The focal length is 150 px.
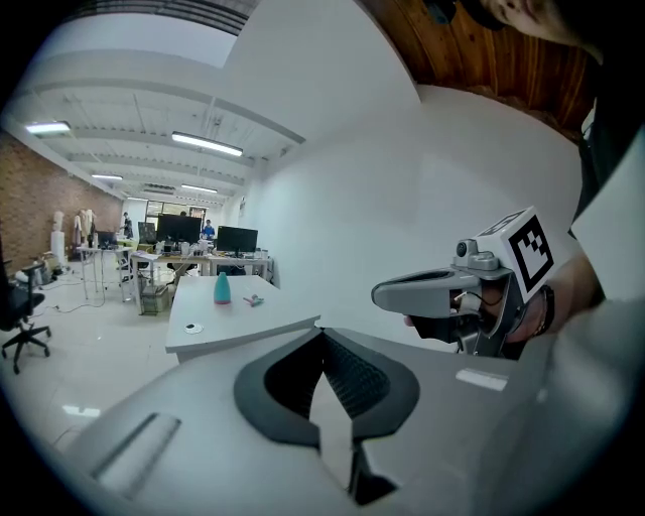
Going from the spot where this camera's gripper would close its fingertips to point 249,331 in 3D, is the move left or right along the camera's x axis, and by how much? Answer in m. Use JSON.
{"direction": "left", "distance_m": 0.261}

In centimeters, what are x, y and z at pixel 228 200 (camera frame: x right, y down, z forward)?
(-360.4, -208.3, 514.8)

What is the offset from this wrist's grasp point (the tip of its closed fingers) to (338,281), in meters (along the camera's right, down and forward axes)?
(0.153, 0.223, 1.386)

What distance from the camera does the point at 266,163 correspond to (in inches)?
121.27

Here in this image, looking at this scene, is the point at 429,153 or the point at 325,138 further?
the point at 325,138

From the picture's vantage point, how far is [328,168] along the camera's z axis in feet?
5.478

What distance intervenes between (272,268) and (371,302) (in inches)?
69.92

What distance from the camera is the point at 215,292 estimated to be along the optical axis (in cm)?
60.4

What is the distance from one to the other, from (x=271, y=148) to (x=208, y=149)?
4.367ft

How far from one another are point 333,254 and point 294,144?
2048 millimetres

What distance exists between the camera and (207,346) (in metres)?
0.349

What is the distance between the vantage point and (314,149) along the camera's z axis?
1875mm

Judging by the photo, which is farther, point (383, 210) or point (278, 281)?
point (278, 281)

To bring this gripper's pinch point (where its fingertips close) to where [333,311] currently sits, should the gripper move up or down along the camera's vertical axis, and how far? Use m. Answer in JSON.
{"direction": "down", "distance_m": 0.551}

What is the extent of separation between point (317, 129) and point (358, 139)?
25.10 inches

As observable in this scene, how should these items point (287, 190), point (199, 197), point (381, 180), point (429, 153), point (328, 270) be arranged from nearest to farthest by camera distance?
point (429, 153), point (381, 180), point (328, 270), point (287, 190), point (199, 197)

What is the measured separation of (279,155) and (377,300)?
3317mm

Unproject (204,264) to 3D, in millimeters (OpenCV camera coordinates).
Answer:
(-1559, 140, 1720)

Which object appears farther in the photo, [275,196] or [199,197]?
[199,197]

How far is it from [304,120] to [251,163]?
87.54 inches

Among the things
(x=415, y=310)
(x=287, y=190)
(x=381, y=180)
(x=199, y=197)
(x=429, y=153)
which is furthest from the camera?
(x=199, y=197)

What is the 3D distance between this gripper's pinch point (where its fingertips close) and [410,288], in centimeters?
7.9

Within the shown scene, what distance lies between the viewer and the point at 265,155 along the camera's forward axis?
9.592 feet

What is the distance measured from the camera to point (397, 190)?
1105 mm

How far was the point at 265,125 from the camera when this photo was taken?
1709mm

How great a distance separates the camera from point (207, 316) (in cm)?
48.2

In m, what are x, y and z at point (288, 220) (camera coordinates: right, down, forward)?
(-0.491, -0.502, 2.194)
